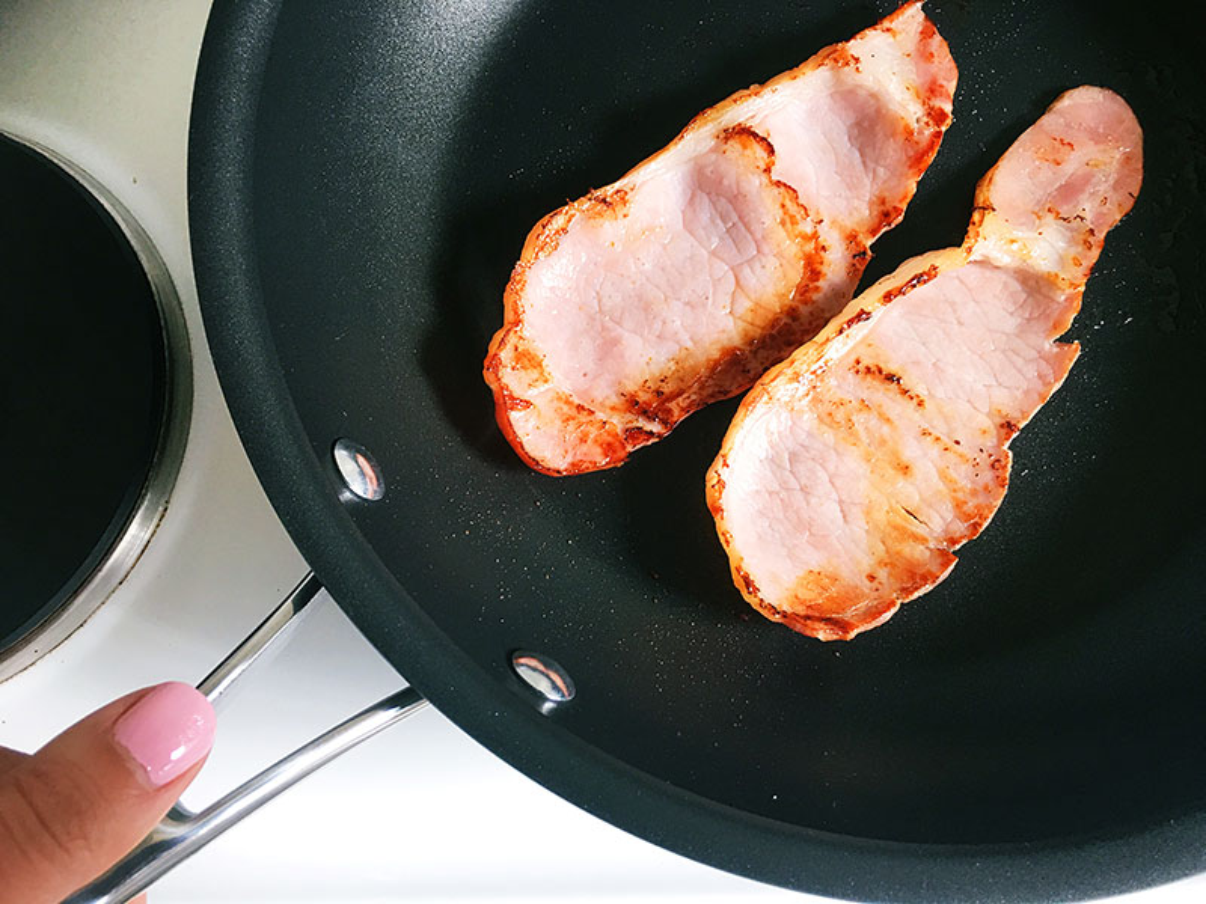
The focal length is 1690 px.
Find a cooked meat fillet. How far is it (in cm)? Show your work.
Pixel: (920, 390)
Edge pixels: (762, 607), (1128, 110)
Span in the image = sqrt((1128 - 762)^2 + (607 - 110)^2) = 617 px
Actual span ≈ 15.0 cm
Depth = focal length * actual span / span in the image = 1690 * 15.0 / 617 = 41.1 cm
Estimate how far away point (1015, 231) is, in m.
0.413
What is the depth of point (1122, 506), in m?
0.420
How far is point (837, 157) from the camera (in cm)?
41.7
